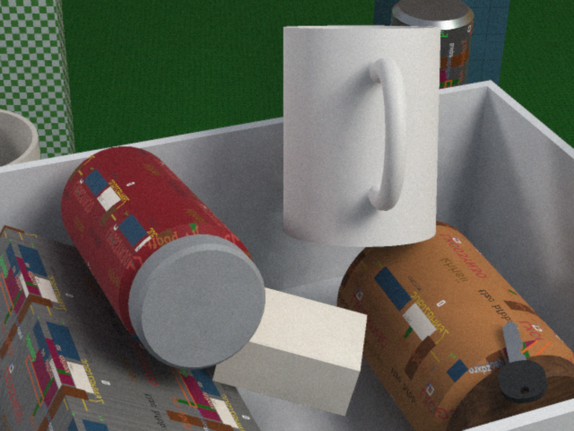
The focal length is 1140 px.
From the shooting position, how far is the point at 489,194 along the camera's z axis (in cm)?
69.8

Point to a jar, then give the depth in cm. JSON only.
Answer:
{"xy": [162, 259], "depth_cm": 46.2}

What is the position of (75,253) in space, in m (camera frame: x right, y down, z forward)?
(-0.106, 0.019, 0.575)

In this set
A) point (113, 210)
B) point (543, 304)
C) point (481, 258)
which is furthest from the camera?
point (543, 304)

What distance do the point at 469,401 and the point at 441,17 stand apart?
0.959ft

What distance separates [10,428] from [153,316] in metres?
0.08

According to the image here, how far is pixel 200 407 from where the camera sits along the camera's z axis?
0.49 meters

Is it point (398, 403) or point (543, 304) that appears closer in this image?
point (398, 403)

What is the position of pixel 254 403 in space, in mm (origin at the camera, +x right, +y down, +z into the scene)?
(-18, 101, 614)

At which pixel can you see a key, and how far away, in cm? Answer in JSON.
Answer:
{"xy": [520, 371], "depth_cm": 51.2}

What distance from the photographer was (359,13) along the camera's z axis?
3.41m

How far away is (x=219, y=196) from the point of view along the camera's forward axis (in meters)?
0.64

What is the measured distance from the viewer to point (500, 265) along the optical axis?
702 millimetres

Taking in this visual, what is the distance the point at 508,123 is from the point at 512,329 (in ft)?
0.56

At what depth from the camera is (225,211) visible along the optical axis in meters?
0.65

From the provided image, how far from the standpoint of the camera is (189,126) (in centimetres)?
280.9

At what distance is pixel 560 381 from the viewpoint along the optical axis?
1.717 ft

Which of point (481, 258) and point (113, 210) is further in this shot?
point (481, 258)

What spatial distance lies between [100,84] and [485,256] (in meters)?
2.38
